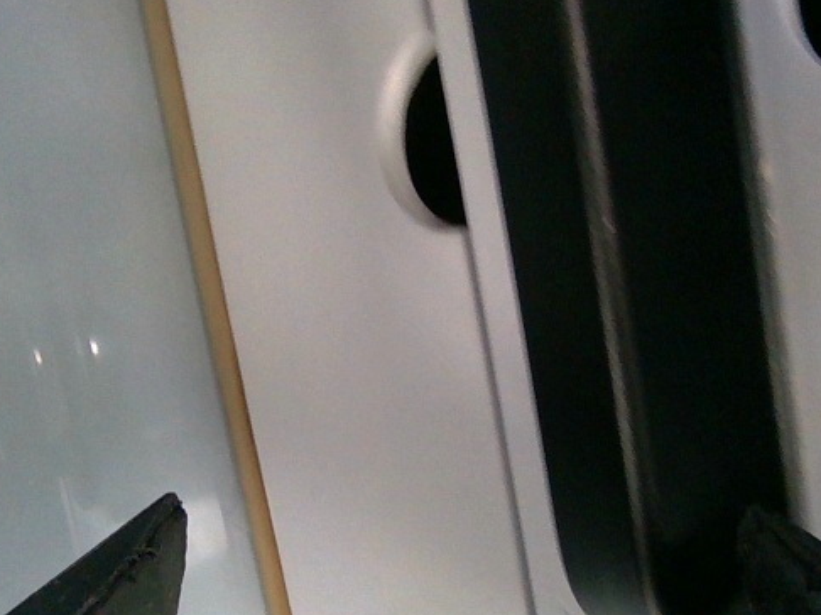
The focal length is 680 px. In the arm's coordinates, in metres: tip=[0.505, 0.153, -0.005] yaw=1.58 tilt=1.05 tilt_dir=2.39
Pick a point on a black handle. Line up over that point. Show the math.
Black handle: at (627, 299)
Where the gripper would land: (49, 497)
Offset right in the image ~ -0.004 m
Offset up in the image ~ 0.029 m
Image right, in the arm's axes = (cos(yaw), sin(yaw)) = (cos(1.58), sin(1.58)) = (-0.009, 1.000)
Image up, in the arm's axes = (-sin(yaw), cos(yaw)) = (-1.000, -0.009)
Move = offset right * image right + offset up * image up = -0.004 * (-0.009, 1.000) + 0.029 * (-1.000, -0.009) = (-0.029, -0.004) m
Goal = tip + move = (0.505, 0.153) + (-0.029, -0.004) = (0.476, 0.149) m
Distance to move = sqrt((-0.029)**2 + (-0.004)**2) = 0.029 m
Lined up already (within 0.02 m)? 0.029 >= 0.02, so no
